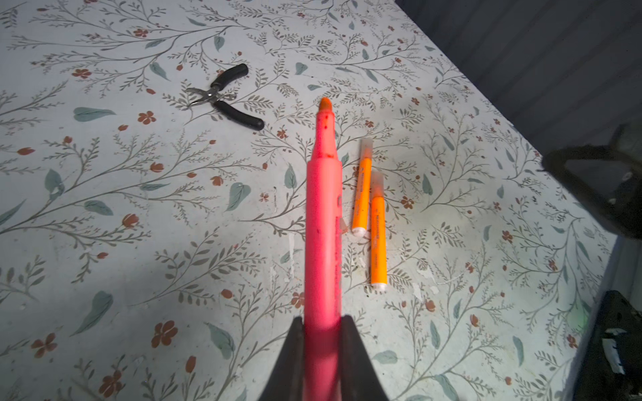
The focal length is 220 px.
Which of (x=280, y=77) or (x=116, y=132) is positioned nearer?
(x=116, y=132)

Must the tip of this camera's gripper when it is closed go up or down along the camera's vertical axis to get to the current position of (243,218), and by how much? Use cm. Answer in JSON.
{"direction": "up", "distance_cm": 3.4}

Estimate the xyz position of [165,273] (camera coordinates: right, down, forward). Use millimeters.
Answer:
(-129, 56, 185)

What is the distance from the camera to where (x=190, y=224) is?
0.207 meters

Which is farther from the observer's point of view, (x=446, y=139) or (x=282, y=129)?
(x=446, y=139)

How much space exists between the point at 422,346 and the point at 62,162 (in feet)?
1.209

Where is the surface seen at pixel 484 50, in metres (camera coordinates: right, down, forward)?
(0.374, -0.321, 0.516)

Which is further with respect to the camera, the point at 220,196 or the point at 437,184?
the point at 437,184

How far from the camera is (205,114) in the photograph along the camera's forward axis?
0.263m

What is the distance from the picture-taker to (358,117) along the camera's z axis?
1.118ft

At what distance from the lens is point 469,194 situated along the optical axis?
339mm

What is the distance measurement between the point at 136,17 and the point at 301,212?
12.85 inches

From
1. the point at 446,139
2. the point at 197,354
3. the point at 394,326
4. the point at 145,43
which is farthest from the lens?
the point at 446,139

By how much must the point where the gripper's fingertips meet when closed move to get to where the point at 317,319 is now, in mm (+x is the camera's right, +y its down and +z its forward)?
(-1, -9, -10)

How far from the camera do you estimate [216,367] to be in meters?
0.170

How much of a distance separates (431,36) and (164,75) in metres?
0.634

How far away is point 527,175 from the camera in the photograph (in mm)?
407

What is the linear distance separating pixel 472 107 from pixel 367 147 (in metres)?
0.311

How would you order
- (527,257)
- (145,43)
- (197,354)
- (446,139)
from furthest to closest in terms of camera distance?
(446,139) → (527,257) → (145,43) → (197,354)

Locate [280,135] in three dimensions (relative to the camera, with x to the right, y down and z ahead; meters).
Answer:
(-0.052, -0.075, 0.281)

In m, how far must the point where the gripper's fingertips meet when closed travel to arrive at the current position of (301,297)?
0.121

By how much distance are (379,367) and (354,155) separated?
0.222 meters

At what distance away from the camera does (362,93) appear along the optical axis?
0.368 metres

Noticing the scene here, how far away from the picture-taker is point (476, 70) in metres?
0.541

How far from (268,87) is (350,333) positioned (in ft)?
1.023

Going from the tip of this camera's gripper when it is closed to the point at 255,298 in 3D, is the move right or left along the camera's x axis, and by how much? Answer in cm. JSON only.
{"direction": "left", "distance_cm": 5.7}

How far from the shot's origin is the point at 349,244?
247 millimetres
